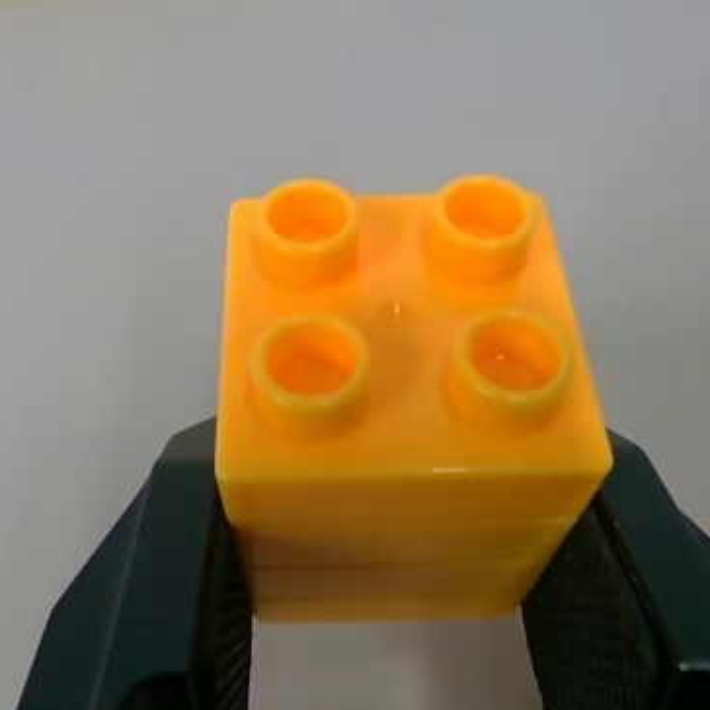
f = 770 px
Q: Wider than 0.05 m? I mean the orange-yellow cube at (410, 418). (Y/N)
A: N
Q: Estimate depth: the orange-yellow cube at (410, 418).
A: About 0.065 m
